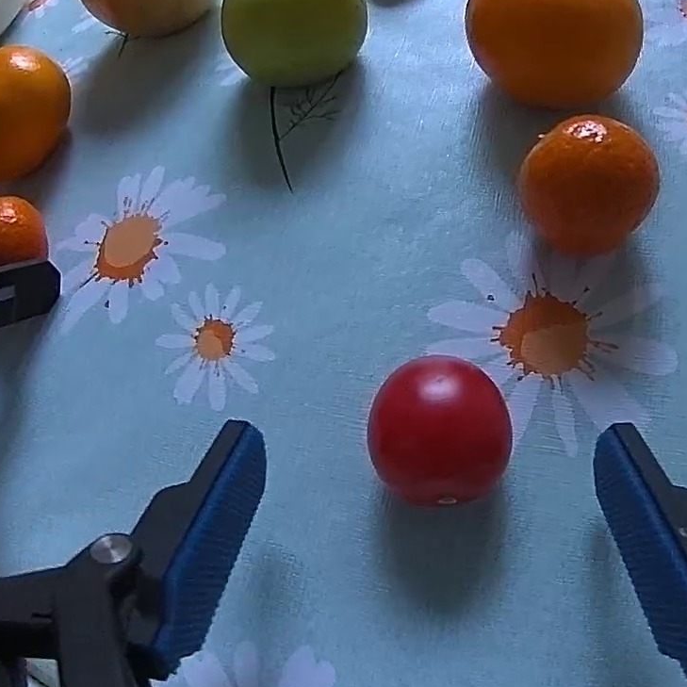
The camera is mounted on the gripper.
Question: Does a 5cm opening suffice to grasp the red tomato located at (439, 430) across its width? (yes/no)
Answer: Yes.

Question: Tell me how far into the scene the red tomato located at (439, 430) sits, measured from the camera.
Answer: About 11.2cm.

